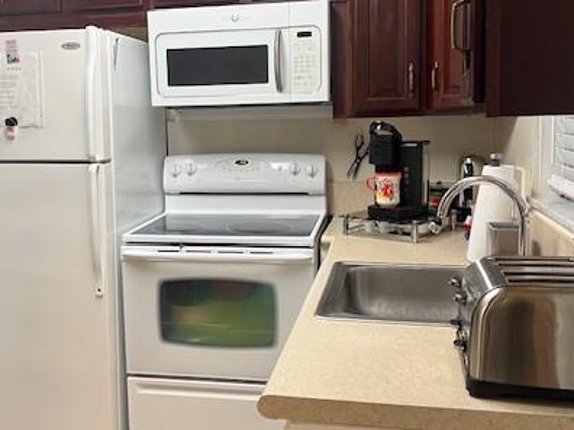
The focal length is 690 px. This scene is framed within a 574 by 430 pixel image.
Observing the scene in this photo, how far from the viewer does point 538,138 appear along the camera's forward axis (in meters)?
2.21

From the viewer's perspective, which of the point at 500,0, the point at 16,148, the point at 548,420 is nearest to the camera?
the point at 500,0

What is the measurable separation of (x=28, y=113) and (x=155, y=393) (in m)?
1.20

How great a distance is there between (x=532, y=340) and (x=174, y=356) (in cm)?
179

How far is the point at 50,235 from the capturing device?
2.60 meters

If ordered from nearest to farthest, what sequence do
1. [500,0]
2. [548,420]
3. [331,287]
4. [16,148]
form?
[500,0] < [548,420] < [331,287] < [16,148]

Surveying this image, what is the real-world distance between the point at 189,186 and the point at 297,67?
792mm

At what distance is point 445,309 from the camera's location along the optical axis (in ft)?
6.91

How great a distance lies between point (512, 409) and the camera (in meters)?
1.17

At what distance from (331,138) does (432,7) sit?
78 cm

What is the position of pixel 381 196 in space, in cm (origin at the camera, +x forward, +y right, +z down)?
(280, 38, -8)

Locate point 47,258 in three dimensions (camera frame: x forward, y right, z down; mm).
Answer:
(2617, -930, 169)

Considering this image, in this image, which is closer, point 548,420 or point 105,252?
point 548,420

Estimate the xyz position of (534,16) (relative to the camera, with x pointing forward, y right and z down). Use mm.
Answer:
(897, 313, -253)

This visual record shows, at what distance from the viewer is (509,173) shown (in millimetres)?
2229

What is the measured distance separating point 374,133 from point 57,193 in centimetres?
128

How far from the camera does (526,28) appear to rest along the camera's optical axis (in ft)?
2.95

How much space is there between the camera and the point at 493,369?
1182 millimetres

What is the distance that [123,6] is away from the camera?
9.44ft

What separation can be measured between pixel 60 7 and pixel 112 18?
0.79 ft

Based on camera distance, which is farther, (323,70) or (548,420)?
(323,70)

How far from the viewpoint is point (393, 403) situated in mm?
1182

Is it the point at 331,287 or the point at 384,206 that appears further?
the point at 384,206
